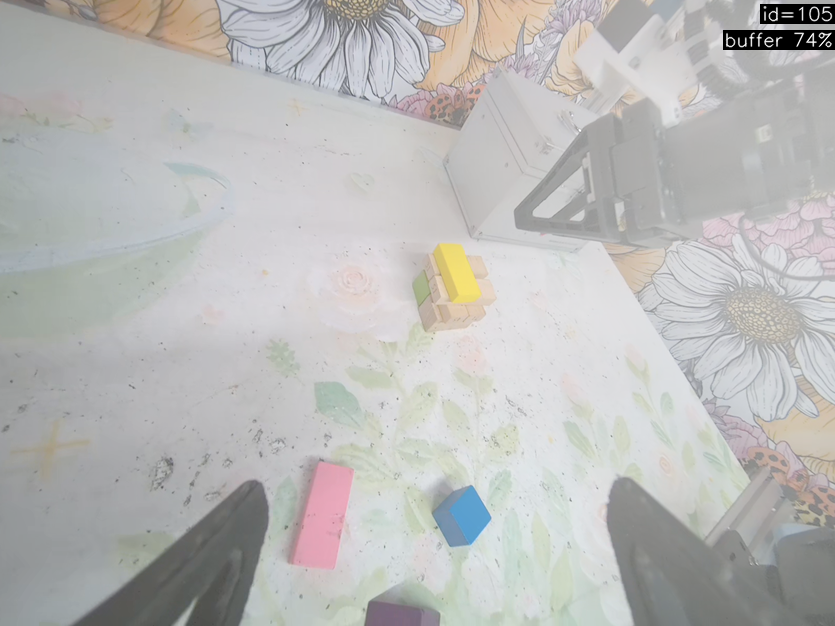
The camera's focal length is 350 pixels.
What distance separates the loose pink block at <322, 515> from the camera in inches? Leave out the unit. 10
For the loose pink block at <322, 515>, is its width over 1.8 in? No
